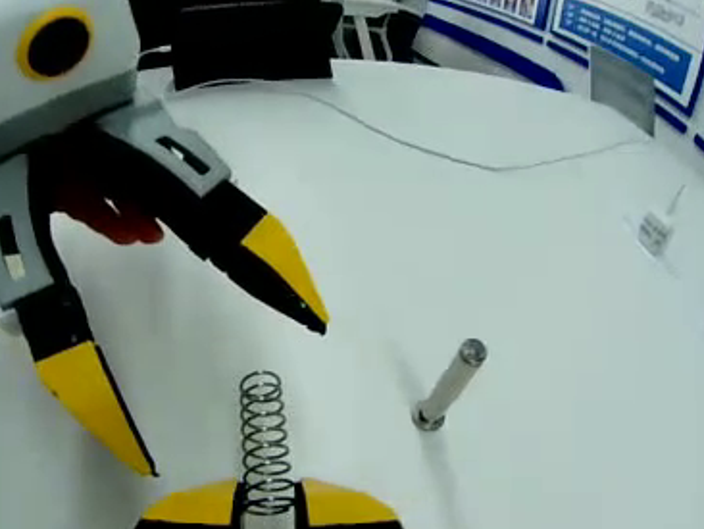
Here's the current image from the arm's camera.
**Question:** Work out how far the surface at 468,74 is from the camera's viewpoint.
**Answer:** Depth: 0.722 m.

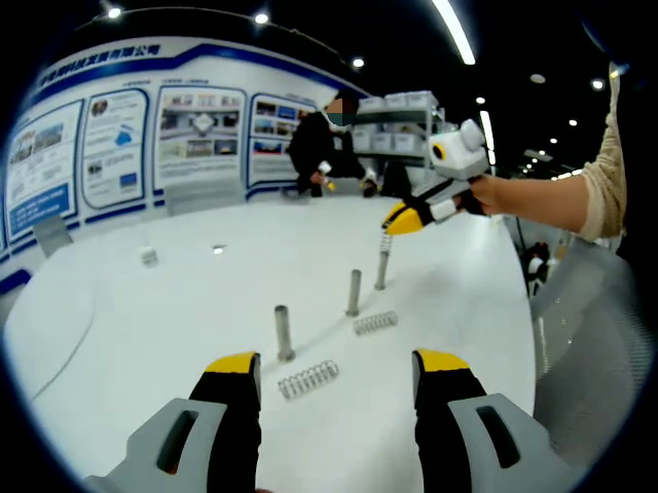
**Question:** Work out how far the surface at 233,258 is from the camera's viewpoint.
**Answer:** Depth: 0.400 m.

